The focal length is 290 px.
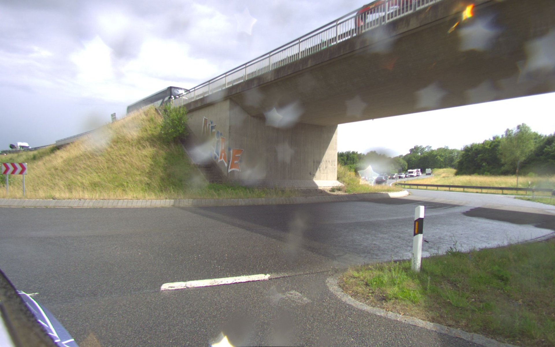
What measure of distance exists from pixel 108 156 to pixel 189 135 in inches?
222

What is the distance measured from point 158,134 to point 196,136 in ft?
8.83

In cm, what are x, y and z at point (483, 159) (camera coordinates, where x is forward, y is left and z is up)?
(7924, -5766, 343)

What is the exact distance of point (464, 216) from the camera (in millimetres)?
10435

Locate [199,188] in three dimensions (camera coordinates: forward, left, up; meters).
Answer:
(15.96, 4.11, -0.88)

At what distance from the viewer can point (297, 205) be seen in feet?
41.4

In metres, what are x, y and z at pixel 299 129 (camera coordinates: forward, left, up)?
(22.48, -2.03, 3.27)

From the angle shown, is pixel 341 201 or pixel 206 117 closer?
pixel 341 201

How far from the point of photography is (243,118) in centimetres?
1910

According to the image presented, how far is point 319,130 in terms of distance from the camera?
24081mm

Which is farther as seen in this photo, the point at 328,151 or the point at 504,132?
the point at 504,132

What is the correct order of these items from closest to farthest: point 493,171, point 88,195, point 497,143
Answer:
point 88,195 < point 493,171 < point 497,143

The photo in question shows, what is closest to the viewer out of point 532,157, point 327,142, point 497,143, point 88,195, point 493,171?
point 88,195

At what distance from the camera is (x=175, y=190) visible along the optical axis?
14099 millimetres

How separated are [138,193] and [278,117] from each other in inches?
408

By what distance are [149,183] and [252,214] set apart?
832cm

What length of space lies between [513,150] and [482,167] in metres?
12.7

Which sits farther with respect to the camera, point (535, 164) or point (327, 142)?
point (535, 164)

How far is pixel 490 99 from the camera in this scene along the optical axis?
15681mm

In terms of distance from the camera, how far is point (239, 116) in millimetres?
18948

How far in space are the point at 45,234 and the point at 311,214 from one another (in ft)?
24.1

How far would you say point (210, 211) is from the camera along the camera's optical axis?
10.3 meters

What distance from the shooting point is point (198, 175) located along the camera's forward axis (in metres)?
17.3
